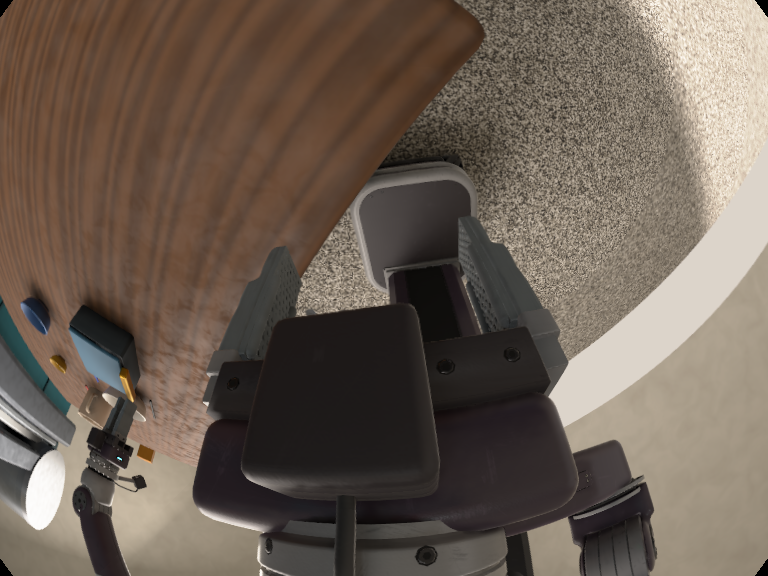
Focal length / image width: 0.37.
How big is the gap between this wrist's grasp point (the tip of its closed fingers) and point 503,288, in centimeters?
7.9

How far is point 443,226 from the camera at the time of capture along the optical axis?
0.871 m

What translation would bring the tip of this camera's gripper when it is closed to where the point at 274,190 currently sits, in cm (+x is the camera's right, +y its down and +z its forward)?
(-8.9, -6.3, 6.5)

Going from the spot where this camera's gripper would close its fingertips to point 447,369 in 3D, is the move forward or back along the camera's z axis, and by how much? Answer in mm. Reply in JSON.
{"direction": "back", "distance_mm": 90}

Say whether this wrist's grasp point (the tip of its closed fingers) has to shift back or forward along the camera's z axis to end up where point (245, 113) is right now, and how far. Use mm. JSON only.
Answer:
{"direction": "forward", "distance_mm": 19}

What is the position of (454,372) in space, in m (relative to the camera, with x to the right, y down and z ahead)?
(0.017, 0.021, 0.066)

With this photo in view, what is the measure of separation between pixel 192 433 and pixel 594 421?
4.464 meters

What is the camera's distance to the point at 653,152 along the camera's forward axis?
0.839 metres

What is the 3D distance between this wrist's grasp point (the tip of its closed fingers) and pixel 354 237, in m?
1.034

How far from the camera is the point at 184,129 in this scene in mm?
174

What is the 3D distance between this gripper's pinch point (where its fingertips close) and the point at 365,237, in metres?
0.747

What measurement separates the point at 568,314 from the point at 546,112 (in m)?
1.268

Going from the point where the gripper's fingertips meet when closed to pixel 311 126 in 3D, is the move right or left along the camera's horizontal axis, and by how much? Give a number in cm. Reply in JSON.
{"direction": "left", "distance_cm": 5.1}

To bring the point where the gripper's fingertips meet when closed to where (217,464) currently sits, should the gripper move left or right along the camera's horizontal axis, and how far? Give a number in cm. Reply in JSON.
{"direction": "left", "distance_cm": 3.6}

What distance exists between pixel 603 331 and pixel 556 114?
1727 millimetres

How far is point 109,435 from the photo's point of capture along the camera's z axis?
0.278m

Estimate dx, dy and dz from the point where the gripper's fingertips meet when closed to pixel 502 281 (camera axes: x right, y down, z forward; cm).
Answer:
(5.0, 1.8, -5.6)

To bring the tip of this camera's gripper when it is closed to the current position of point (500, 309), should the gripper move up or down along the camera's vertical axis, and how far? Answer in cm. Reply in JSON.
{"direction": "down", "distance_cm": 2.8}

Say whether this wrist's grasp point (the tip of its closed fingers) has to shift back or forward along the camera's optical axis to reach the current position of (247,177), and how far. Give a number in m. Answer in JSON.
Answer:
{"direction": "forward", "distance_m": 0.055}

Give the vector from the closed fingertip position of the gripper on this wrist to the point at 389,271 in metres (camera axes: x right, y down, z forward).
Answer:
(0.024, -0.035, 0.804)
